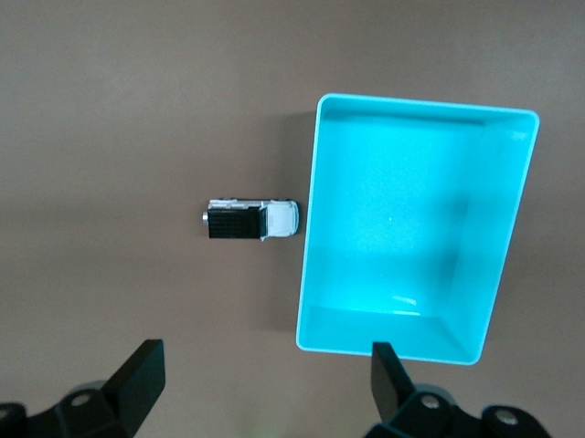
Question: To end up at the turquoise bin near (x=401, y=210), should the white jeep toy be nudged left or right?
A: left
B: right
Answer: B

Question: If the goal is to close the gap to the turquoise bin near (x=401, y=210), should the gripper travel up or down in the image?
A: down
B: up
Answer: B

